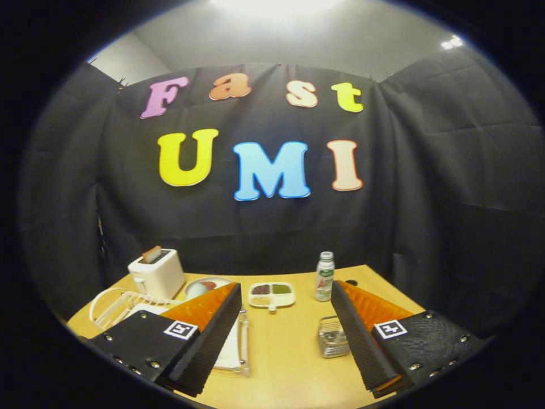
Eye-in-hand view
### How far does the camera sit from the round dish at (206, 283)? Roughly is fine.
The round dish at (206, 283) sits about 62 centimetres away.

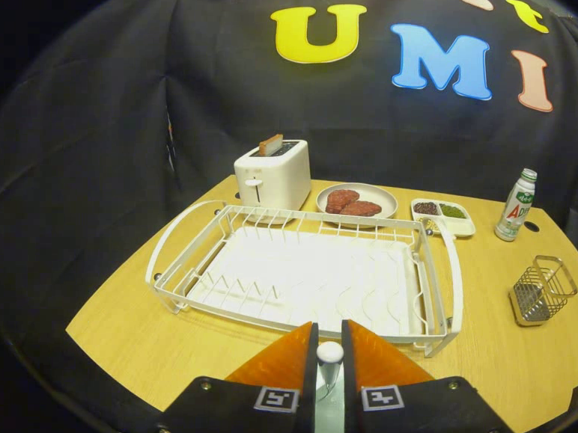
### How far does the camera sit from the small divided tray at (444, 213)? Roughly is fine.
The small divided tray at (444, 213) sits about 52 centimetres away.

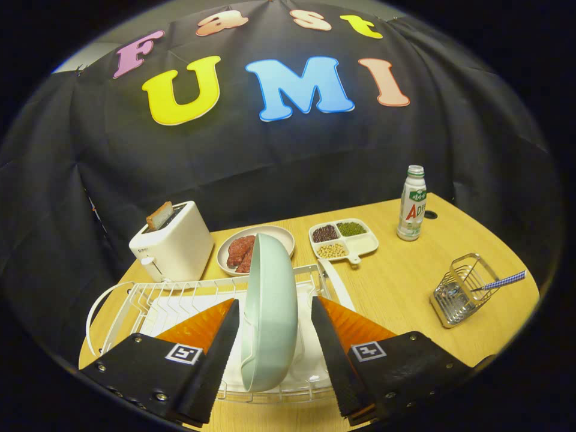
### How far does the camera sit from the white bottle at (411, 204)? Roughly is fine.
The white bottle at (411, 204) sits about 38 centimetres away.

